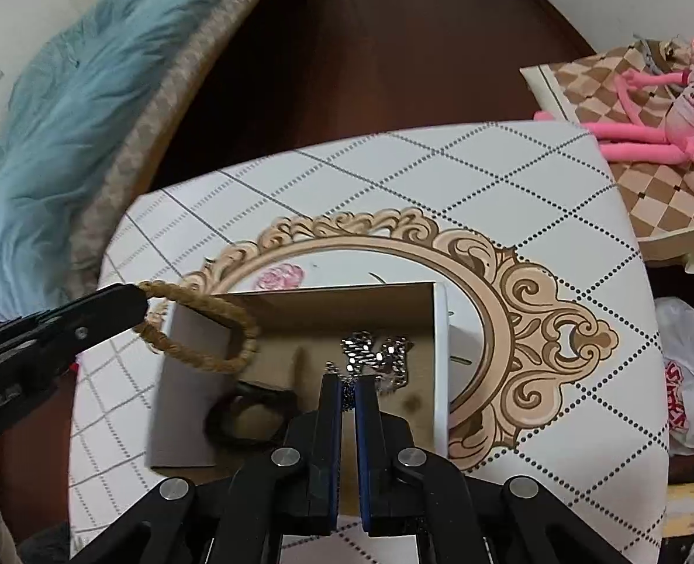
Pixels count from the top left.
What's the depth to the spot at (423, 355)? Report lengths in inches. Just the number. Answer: 9.0
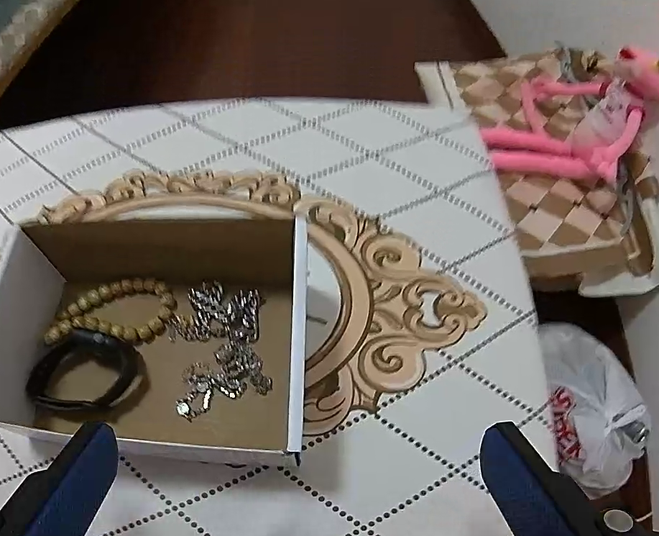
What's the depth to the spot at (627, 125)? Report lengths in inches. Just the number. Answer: 21.2
